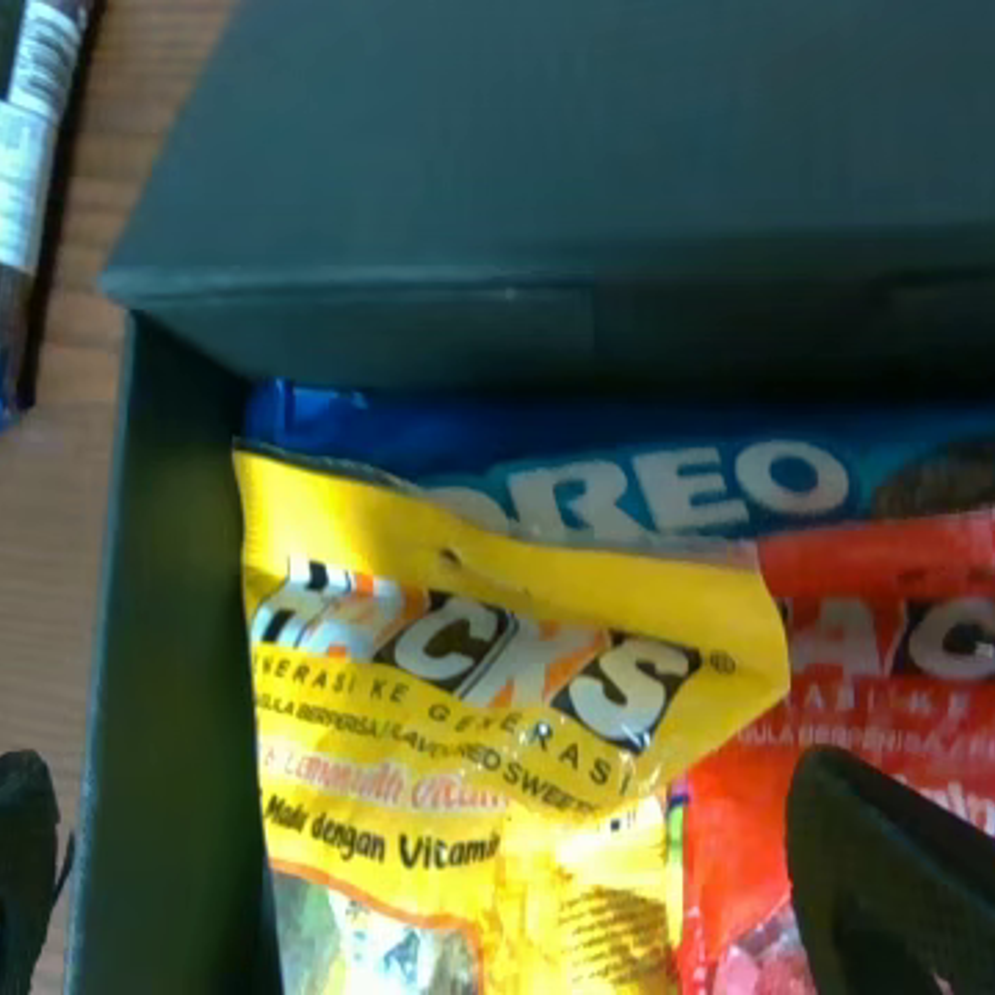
Does the blue Oreo packet at (617, 471) lie within 0.04 metres of the gripper's fingertips in a direct line?
Answer:
No
On which side of the yellow snack packet at (501, 678) does the gripper appear in the picture, right or left?
Answer:
Left
Would the fingertips stop short of being level with the yellow snack packet at (501, 678) if the gripper moved 0.02 metres the way it points?
Answer:
Yes
For reaching the yellow snack packet at (501, 678), does the blue Oreo packet at (617, 471) go up or down in the picture?
Answer:
Down
